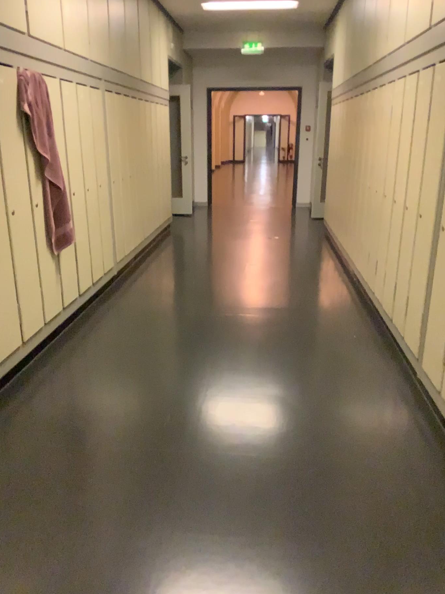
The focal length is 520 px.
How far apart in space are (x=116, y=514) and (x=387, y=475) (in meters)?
1.15

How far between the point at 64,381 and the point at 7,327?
456mm

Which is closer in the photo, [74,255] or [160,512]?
[160,512]

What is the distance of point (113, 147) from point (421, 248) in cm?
317

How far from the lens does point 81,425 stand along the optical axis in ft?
8.54

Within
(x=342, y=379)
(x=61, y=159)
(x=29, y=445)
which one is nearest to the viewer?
(x=29, y=445)

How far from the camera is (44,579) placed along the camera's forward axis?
1709mm

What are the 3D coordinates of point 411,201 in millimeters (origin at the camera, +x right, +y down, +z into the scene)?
(1122, -565, 3067)

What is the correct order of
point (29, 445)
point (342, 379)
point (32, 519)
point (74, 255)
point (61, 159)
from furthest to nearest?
point (74, 255), point (61, 159), point (342, 379), point (29, 445), point (32, 519)

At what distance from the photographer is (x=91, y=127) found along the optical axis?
425cm

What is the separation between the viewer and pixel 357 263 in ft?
15.9

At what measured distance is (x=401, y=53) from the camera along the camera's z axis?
3.25 meters

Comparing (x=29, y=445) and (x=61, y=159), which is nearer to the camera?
(x=29, y=445)

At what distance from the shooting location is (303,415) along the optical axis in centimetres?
272

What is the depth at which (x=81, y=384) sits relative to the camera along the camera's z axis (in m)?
3.04

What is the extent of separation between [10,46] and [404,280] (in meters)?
2.67

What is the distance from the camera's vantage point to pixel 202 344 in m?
3.61

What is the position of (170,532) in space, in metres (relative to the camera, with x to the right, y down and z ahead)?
(-0.19, 0.87, 1.91)

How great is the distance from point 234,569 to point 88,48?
385 centimetres

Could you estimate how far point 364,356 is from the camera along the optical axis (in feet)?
11.2

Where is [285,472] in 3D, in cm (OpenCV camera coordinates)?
(28, 76, 225)

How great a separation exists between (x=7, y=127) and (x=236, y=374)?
6.32 ft

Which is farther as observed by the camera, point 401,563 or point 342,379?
point 342,379
